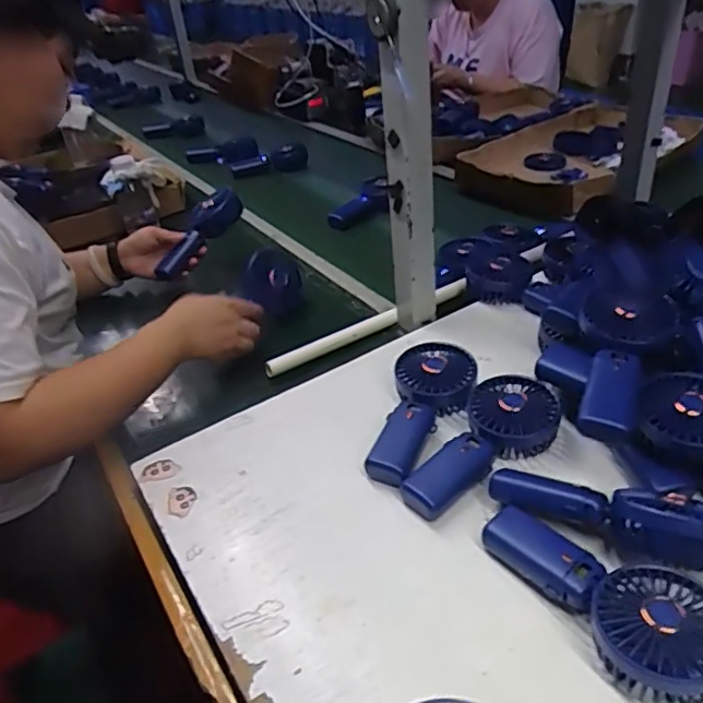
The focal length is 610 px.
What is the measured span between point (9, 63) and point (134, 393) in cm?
45.5

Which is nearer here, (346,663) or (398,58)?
(346,663)

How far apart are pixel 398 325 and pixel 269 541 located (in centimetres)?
38.1

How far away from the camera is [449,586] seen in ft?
1.60

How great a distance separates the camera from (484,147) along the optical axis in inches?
56.62

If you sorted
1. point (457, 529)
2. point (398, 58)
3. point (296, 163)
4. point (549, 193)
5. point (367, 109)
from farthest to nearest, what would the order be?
point (367, 109), point (296, 163), point (549, 193), point (398, 58), point (457, 529)

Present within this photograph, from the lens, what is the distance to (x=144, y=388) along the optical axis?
0.72m

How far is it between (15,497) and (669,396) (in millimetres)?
740

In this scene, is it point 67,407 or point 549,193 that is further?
point 549,193

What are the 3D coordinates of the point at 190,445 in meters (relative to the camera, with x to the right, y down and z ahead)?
(-0.173, 0.101, 0.656)

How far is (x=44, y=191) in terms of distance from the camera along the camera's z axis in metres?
1.45

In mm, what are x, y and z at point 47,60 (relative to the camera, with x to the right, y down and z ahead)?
(-386, -370, 776)

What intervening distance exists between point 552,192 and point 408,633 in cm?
95.7

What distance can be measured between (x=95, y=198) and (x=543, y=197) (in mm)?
1024

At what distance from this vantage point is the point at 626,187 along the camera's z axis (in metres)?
1.01

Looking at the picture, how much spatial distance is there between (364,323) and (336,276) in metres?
0.20

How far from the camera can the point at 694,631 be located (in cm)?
39.6

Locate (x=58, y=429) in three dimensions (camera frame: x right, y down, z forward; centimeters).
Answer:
(-29.9, 8.0, 62.4)

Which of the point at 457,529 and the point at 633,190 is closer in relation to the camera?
the point at 457,529

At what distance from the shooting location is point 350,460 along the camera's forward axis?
0.60 m

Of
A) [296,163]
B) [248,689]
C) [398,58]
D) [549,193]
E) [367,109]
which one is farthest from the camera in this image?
[367,109]

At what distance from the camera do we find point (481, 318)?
81.5 cm

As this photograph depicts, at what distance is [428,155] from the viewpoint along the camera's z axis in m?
0.69
